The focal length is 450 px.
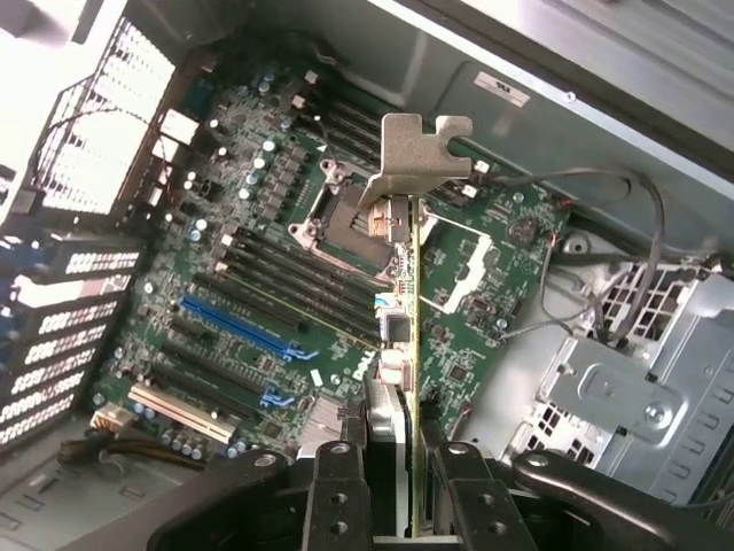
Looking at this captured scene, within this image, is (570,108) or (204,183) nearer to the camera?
(570,108)

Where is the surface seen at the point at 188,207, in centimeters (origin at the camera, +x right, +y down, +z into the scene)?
(-13.6, -5.7, 34.5)

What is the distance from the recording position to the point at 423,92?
30.3cm

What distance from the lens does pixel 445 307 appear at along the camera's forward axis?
1.039ft

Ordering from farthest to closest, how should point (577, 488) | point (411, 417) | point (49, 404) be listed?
point (49, 404), point (411, 417), point (577, 488)

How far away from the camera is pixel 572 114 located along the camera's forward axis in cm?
21.3

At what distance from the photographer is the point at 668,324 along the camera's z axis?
0.963 ft

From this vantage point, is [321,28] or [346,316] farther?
[346,316]

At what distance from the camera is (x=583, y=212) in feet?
1.21

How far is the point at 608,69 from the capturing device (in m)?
0.37

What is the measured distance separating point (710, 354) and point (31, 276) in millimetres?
412

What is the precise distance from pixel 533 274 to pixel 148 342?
0.31 meters

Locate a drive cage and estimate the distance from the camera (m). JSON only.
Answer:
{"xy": [642, 392], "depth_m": 0.289}

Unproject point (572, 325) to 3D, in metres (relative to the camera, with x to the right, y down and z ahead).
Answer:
(0.175, 0.037, 0.379)

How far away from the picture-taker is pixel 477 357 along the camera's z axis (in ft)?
1.20

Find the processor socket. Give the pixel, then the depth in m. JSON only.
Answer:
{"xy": [345, 211], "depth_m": 0.352}

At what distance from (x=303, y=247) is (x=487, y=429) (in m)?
0.22

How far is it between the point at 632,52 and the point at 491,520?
0.42m

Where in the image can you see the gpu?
(412,311)

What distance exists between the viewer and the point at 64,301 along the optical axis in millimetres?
276
